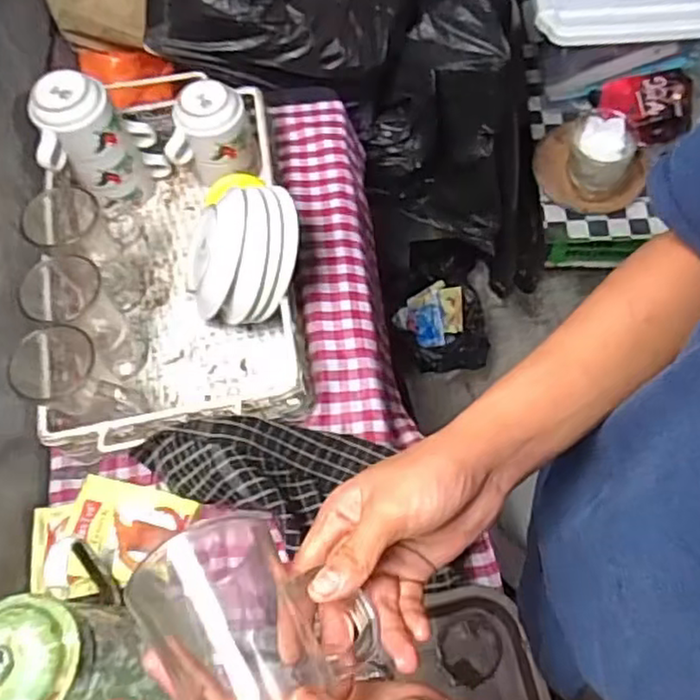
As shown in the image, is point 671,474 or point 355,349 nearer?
point 671,474

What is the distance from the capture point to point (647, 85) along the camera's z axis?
118.7 centimetres

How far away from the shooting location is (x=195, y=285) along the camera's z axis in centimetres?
74.7

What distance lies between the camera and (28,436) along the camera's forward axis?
2.405ft

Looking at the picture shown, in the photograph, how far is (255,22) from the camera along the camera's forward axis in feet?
2.802

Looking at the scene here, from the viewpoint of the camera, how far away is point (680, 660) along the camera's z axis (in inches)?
12.49

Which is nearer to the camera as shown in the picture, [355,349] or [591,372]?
[591,372]

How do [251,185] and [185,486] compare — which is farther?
[251,185]

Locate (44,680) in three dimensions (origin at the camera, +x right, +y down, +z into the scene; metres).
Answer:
(-0.214, 0.233, 0.510)

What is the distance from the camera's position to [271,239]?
2.411 feet

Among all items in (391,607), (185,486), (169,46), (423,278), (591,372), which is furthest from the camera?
(423,278)

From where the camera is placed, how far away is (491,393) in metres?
0.395

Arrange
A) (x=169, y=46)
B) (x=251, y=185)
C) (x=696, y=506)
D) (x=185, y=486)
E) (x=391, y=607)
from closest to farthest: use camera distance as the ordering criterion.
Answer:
(x=696, y=506) → (x=391, y=607) → (x=185, y=486) → (x=251, y=185) → (x=169, y=46)

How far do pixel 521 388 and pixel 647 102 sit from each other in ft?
3.351

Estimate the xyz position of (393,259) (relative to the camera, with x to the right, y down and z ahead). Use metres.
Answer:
(0.097, -0.197, 1.450)

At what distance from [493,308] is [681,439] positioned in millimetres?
1273

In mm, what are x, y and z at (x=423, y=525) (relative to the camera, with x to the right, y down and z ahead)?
(39, 92, 354)

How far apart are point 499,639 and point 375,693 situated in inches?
13.38

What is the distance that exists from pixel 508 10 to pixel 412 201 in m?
0.341

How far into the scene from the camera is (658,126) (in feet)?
3.767

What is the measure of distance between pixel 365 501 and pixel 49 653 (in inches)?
11.88

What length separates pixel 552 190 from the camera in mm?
1249

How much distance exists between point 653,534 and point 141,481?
53.2 cm
